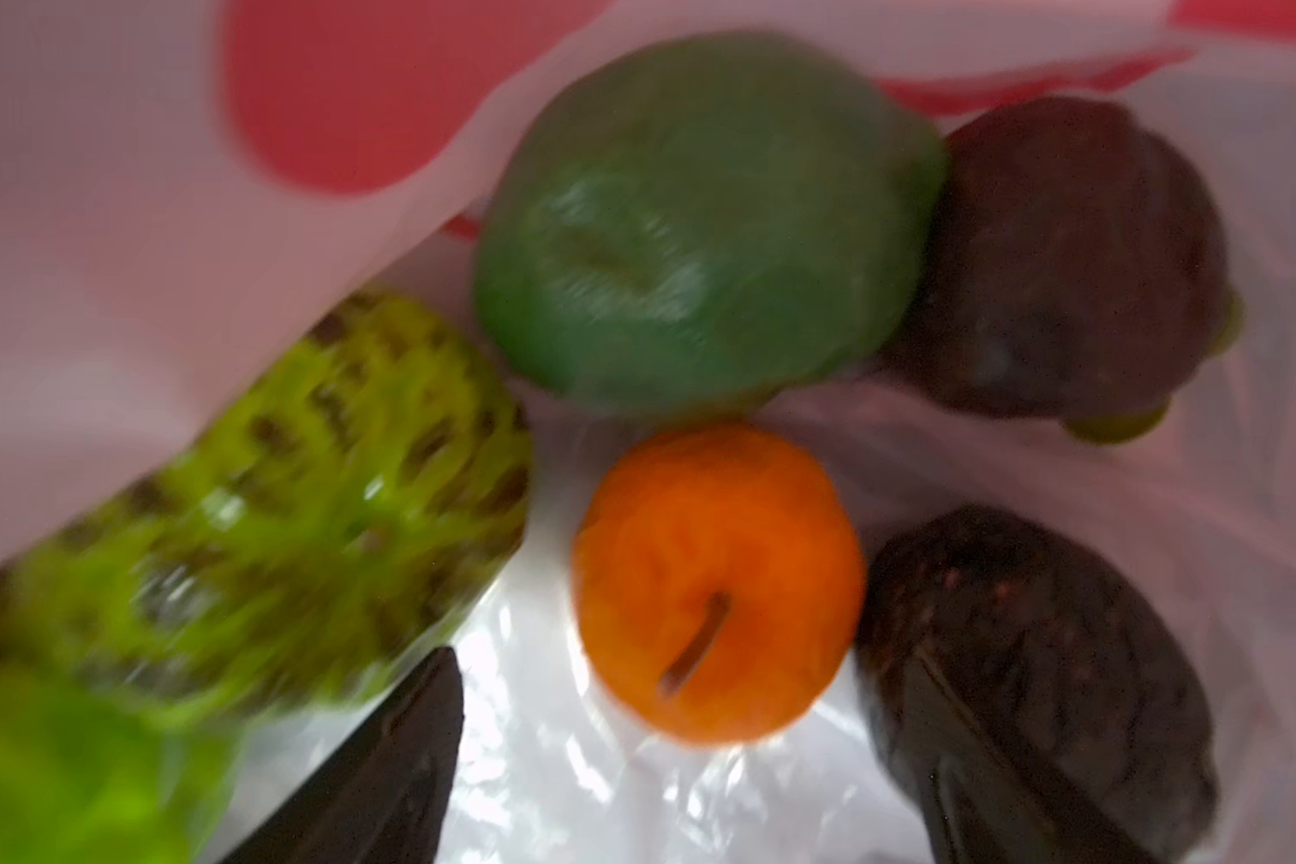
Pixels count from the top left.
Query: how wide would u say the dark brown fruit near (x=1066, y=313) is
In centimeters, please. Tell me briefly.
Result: Somewhere near 5.1 cm.
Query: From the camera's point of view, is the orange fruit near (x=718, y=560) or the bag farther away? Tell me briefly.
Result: Looks like the bag.
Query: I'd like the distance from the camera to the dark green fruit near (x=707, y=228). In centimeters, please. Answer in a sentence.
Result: I'd estimate 8.8 cm.
